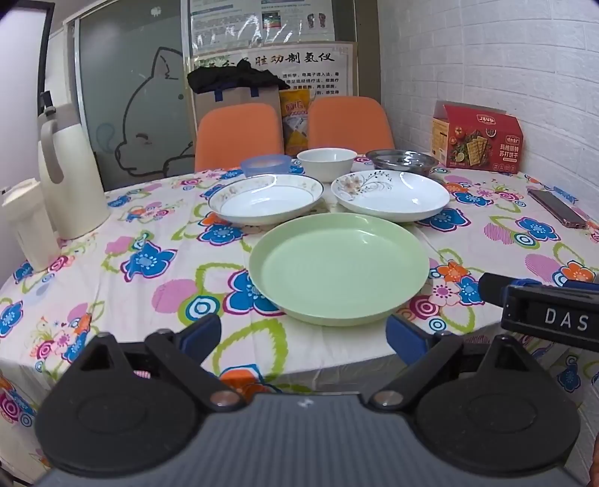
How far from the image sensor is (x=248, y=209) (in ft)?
1.391

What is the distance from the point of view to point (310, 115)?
1.043 meters

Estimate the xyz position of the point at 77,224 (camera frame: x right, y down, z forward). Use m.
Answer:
(-0.435, -0.046, 0.388)

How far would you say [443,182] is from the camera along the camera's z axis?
503mm

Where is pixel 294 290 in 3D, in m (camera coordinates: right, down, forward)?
(-0.014, 0.039, 0.261)

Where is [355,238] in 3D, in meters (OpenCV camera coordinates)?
(0.057, -0.013, 0.339)

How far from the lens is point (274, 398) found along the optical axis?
5.9 cm

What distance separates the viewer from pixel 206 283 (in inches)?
10.85

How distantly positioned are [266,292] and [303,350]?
7.3 centimetres

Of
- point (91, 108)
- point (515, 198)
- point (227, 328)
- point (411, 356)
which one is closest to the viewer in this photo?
point (411, 356)

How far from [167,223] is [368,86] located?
144.6 centimetres

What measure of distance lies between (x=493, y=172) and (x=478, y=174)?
0.220ft

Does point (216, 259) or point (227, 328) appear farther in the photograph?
point (216, 259)

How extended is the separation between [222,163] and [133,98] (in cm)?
92.4

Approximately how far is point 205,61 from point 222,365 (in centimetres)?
157.8

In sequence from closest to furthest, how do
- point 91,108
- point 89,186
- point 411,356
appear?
1. point 411,356
2. point 89,186
3. point 91,108

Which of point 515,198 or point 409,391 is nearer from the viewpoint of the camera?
point 409,391

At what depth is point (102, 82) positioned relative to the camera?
3.684ft

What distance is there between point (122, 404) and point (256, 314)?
19.1 cm

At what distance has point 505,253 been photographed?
11.37 inches

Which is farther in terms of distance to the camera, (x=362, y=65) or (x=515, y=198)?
(x=362, y=65)

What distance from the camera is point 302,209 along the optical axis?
35.6 centimetres

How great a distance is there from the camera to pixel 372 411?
57 millimetres
